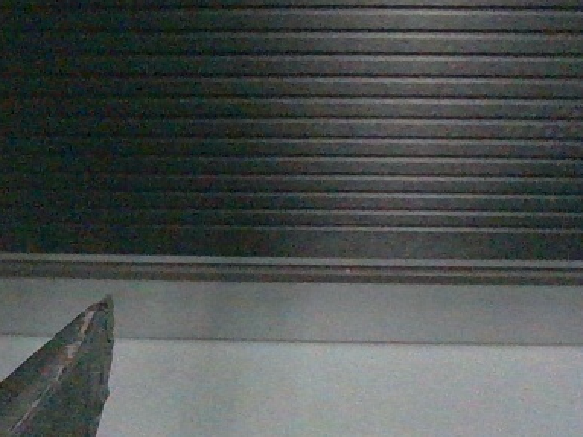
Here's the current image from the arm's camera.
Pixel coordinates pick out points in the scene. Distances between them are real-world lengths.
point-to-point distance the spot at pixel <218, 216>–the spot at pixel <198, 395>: 23 cm
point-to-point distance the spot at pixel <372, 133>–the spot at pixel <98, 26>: 28 cm
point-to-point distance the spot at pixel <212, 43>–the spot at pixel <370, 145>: 19 cm
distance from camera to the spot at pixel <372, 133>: 62 cm
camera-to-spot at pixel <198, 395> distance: 74 cm
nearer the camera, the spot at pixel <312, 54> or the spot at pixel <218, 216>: the spot at pixel <312, 54>
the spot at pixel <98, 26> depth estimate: 57 cm
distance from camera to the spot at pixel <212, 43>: 57 cm
